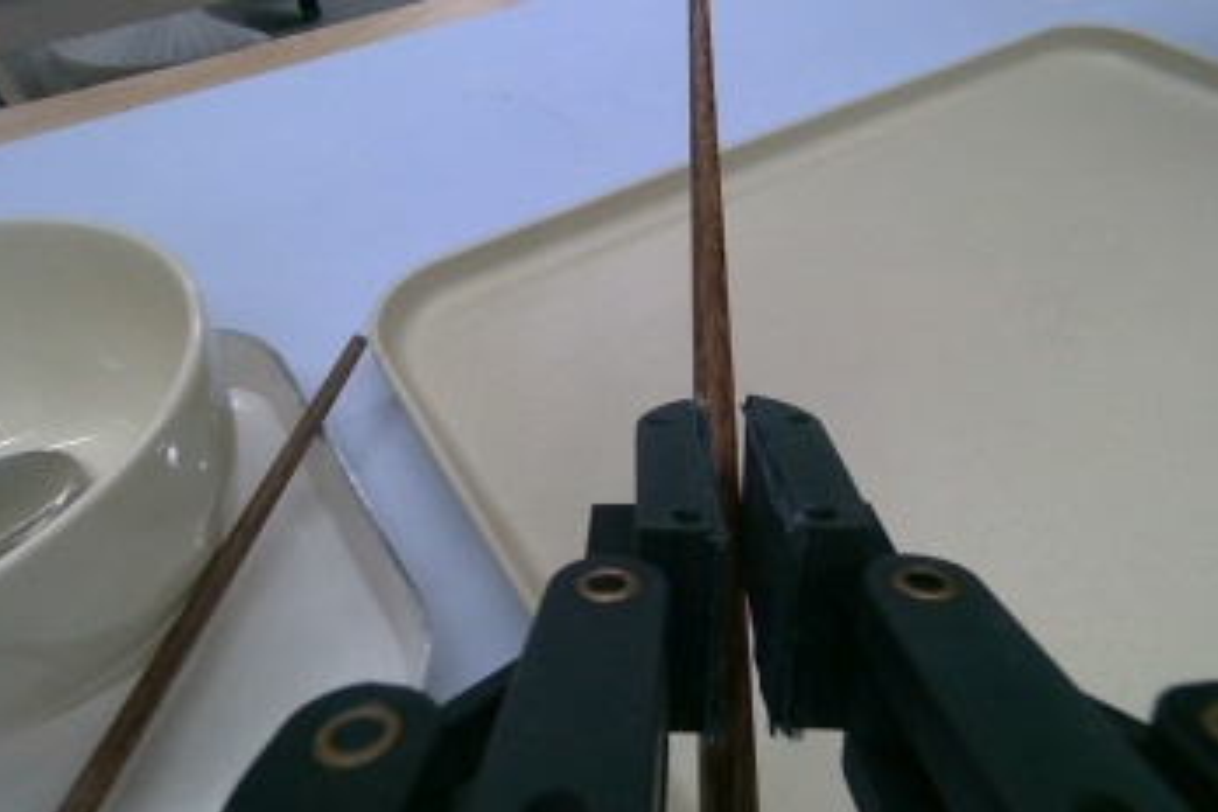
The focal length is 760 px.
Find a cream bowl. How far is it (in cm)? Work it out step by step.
Location: (57, 341)
Opposite edges: (68, 225), (68, 705)
Size in pixels = 705 - 225 = 480 px
Actual size ~ 10.7 cm
Distance = focal length * actual size / size in pixels = 760 * 10.7 / 480 = 16.9 cm
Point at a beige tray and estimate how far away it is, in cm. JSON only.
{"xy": [1058, 243], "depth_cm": 27.1}
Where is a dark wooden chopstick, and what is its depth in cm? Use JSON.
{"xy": [127, 722], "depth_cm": 14.4}
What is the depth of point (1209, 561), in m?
0.187
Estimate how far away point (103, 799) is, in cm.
14.7
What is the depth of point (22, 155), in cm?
32.8
